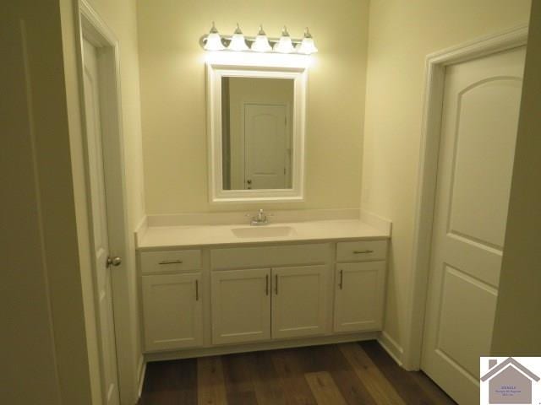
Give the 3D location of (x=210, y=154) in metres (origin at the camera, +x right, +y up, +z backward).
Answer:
(-0.44, 0.35, -2.70)

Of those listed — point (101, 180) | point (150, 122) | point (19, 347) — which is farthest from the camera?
point (150, 122)

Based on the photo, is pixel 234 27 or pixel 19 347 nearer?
pixel 19 347

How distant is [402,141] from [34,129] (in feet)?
6.61

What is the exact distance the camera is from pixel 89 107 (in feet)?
5.12

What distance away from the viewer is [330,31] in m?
2.73

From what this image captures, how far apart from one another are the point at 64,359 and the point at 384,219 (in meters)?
2.08

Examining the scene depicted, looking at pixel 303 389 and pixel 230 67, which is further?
pixel 230 67

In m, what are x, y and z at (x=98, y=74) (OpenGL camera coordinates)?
(-0.80, 0.60, -1.70)

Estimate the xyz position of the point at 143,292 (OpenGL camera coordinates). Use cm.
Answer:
(-79, -56, -228)

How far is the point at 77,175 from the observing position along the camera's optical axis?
44.3 inches

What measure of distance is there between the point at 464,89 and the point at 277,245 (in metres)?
1.40

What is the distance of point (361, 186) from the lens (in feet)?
9.75

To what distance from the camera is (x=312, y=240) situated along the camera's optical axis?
8.04ft

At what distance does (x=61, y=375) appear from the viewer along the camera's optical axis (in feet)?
3.79

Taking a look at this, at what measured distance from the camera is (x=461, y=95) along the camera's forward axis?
196 centimetres

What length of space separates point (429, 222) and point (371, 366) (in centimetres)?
103

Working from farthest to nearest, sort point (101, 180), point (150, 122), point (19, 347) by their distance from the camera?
point (150, 122), point (101, 180), point (19, 347)

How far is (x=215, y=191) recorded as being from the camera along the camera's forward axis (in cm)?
277

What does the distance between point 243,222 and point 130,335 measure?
1.16 metres

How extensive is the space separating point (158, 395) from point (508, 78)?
247 centimetres

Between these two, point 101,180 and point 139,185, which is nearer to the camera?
point 101,180

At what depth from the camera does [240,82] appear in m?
2.69
